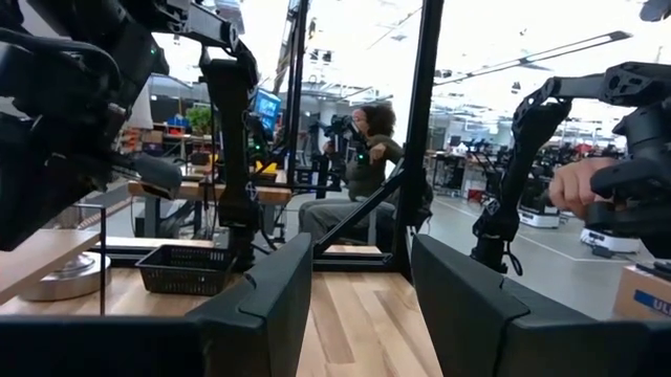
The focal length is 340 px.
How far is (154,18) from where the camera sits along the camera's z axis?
0.918 ft

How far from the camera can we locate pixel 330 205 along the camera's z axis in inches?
86.45

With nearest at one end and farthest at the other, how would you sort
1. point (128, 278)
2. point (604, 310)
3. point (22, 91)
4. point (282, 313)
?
1. point (282, 313)
2. point (22, 91)
3. point (128, 278)
4. point (604, 310)

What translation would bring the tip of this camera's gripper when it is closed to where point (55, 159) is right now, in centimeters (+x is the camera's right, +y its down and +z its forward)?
(-22.6, -4.3, 14.6)

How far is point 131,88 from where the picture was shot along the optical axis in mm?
278

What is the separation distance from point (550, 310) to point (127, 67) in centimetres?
32.4

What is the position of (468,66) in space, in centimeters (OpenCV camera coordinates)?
(176.4, -169.6, 457.0)

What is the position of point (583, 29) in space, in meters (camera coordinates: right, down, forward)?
(2.917, -1.923, 3.983)

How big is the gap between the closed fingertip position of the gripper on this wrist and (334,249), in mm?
772

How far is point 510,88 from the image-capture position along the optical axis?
15.016 feet

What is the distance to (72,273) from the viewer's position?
0.561m

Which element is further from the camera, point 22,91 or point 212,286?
point 212,286

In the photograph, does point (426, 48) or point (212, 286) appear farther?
point (426, 48)

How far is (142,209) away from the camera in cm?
179.1

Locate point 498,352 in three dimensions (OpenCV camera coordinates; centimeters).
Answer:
(2.9, 2.9, 6.0)

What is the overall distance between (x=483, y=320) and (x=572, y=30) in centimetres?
524.7

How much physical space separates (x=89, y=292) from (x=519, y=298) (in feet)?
2.254

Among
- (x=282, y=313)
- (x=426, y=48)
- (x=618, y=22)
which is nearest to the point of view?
(x=282, y=313)

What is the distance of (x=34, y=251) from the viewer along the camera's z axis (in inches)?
13.99

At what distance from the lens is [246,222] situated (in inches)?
28.11

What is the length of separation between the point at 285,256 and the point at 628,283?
3277 mm

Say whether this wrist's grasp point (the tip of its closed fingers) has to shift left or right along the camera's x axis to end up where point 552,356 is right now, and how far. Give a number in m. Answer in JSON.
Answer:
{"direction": "right", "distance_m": 0.021}

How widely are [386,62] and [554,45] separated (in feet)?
6.872

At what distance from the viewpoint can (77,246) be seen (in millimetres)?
387

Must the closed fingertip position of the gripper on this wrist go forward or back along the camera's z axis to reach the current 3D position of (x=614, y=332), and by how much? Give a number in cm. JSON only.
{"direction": "back", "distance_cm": 7.1}

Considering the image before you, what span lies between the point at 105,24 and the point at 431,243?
1.026 feet
